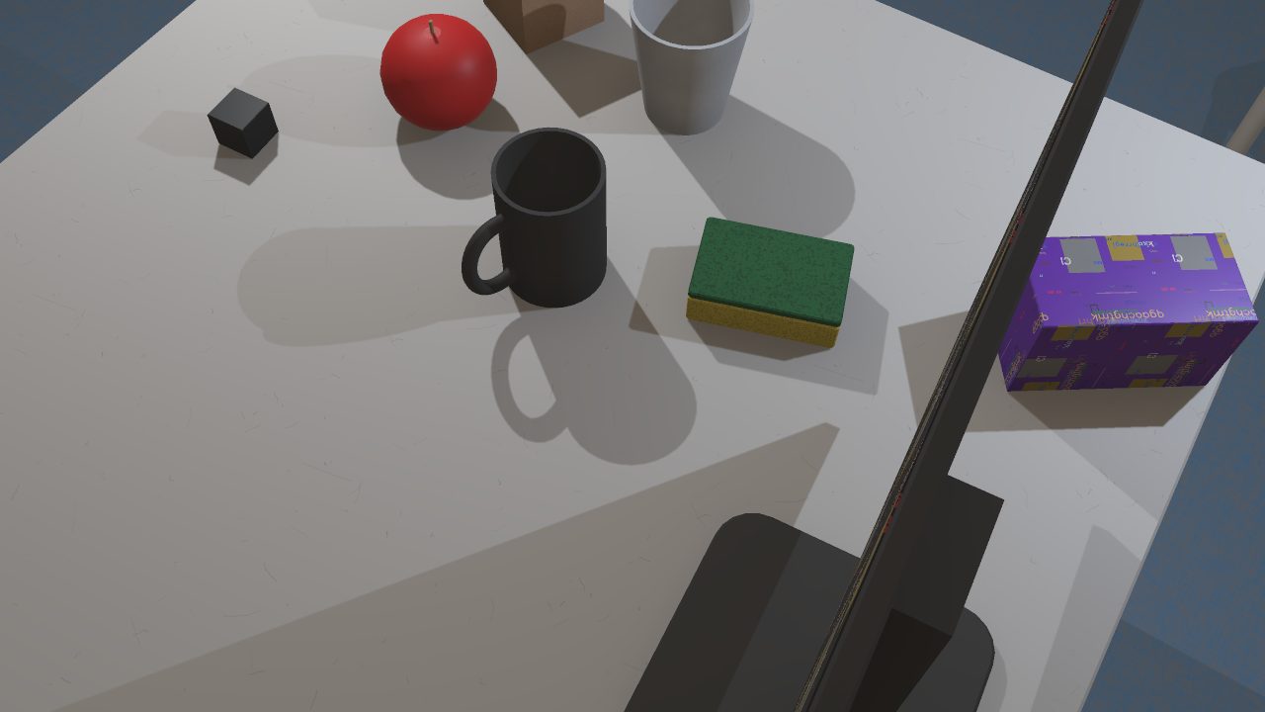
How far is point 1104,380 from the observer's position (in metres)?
0.754

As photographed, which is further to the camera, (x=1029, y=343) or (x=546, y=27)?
(x=546, y=27)

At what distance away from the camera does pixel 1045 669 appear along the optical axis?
0.667 meters

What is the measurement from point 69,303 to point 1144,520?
27.43 inches

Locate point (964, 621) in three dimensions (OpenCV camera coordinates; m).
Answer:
(0.187, 0.150, 0.671)

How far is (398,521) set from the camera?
0.709 meters

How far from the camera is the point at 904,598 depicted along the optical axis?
15.54 inches

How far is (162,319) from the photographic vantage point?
78.1 centimetres

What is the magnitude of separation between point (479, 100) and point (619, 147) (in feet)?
0.347

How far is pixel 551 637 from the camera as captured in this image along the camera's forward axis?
673mm

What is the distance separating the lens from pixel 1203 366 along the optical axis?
0.745 meters

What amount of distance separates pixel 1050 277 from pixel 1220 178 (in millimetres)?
238

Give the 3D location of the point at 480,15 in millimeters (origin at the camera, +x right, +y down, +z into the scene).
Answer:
(-119, -267, 935)

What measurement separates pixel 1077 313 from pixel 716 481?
0.772 feet

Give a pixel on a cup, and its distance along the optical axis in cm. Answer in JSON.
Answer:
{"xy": [685, 72], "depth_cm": 80.6}

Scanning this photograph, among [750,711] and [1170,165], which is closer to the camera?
[750,711]

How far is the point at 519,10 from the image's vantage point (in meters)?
0.880

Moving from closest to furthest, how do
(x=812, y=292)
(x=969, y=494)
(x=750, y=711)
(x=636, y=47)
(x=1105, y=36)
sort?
(x=1105, y=36), (x=969, y=494), (x=750, y=711), (x=812, y=292), (x=636, y=47)

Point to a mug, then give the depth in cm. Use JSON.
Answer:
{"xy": [545, 241], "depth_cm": 72.9}
